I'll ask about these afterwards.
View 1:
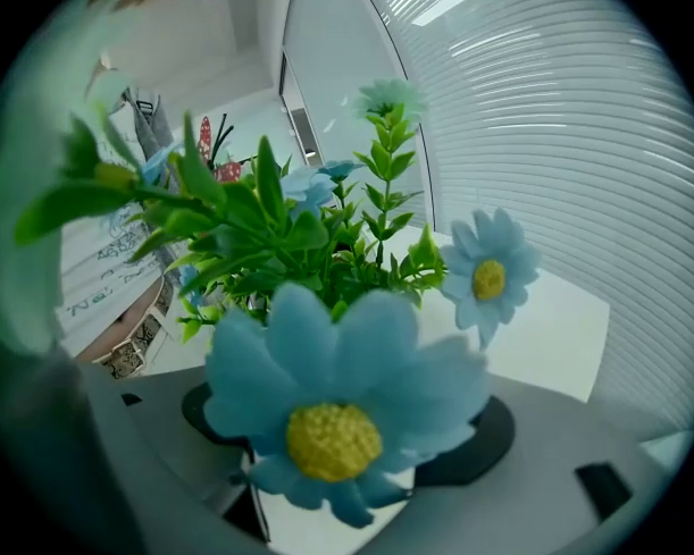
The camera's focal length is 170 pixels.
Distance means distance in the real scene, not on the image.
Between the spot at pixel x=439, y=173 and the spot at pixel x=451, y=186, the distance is 0.065 m.
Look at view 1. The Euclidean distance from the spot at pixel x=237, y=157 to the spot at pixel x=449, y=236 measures 2.595 m.
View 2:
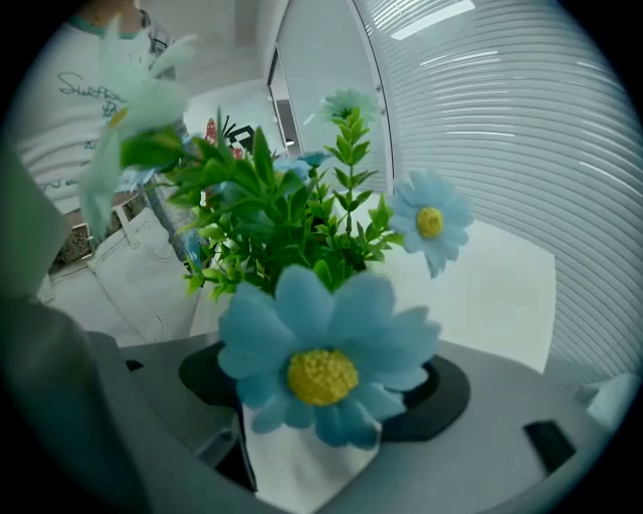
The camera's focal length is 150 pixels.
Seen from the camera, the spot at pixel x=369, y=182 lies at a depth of 0.731 m.
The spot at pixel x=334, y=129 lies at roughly 0.775 m from the camera.
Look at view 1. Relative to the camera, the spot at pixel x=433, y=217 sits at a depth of 0.586 m.
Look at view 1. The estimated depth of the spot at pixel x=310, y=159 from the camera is 2.047 m.
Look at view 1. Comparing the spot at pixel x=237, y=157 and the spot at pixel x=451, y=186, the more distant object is the spot at pixel x=237, y=157.
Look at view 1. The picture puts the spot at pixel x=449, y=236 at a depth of 0.457 m.
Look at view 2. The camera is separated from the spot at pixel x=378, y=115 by 0.477 m.
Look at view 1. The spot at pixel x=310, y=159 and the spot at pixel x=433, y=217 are 2.180 m apart.
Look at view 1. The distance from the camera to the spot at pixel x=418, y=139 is 0.446 m.
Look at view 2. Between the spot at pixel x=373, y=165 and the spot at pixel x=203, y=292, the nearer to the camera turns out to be the spot at pixel x=203, y=292.
